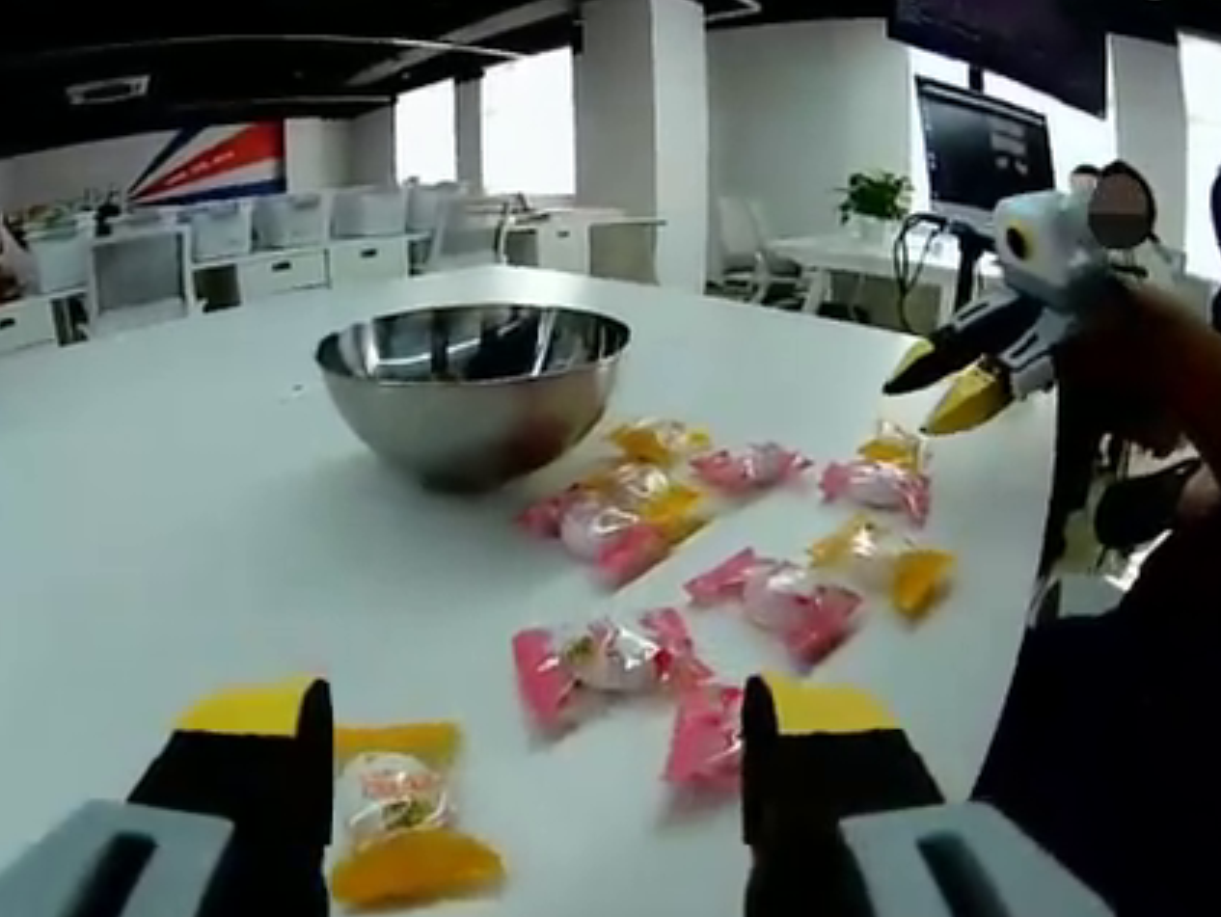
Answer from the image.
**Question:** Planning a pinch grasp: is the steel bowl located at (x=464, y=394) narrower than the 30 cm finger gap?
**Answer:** Yes

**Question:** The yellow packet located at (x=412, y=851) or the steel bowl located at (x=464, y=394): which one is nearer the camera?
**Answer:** the yellow packet

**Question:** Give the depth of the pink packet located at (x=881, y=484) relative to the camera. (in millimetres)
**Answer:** 333 mm from the camera.

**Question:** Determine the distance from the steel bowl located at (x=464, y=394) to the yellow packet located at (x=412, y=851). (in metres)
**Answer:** Around 0.205 m, point to point.

